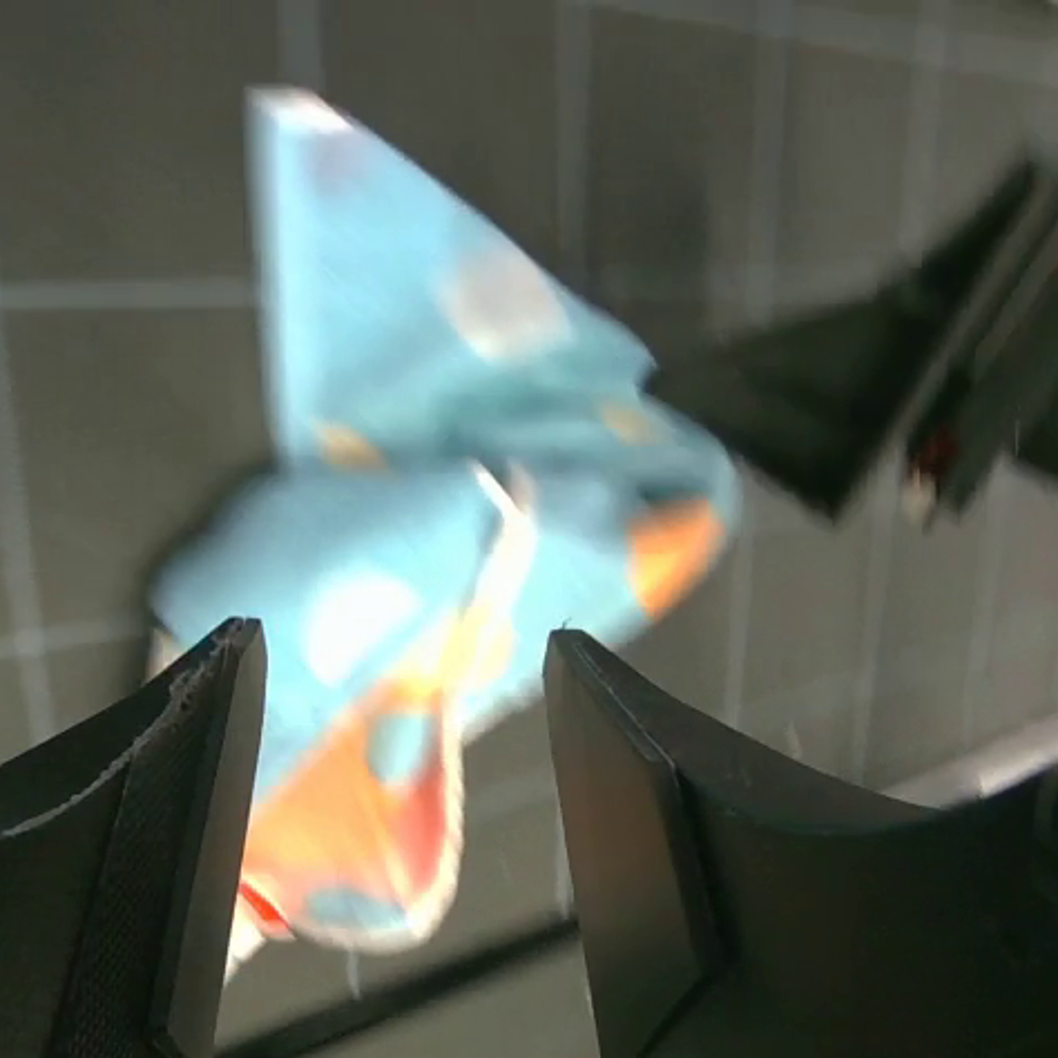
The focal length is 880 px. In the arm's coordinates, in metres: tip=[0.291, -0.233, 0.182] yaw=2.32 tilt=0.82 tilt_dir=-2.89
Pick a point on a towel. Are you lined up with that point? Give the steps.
Towel: pixel (478, 489)
Where the gripper would land, going straight down: (180, 515)
Offset right in the picture ≈ 0.087 m
Offset up in the picture ≈ 0.009 m
Picture right, in the arm's axes = (cos(yaw), sin(yaw)) = (cos(2.32), sin(2.32)) = (-0.681, 0.732)
Picture up, in the arm's axes = (-sin(yaw), cos(yaw)) = (-0.732, -0.681)
Move = offset right × picture right + offset up × picture up = 0.087 × (-0.681, 0.732) + 0.009 × (-0.732, -0.681) = (-0.066, 0.058) m
New position = tip + move = (0.291, -0.233) + (-0.066, 0.058) = (0.225, -0.175) m
Length of the move = √((-0.066)² + 0.058²) = 0.088 m
Lined up (within 0.02 m)? 0.088 ≥ 0.02, so no
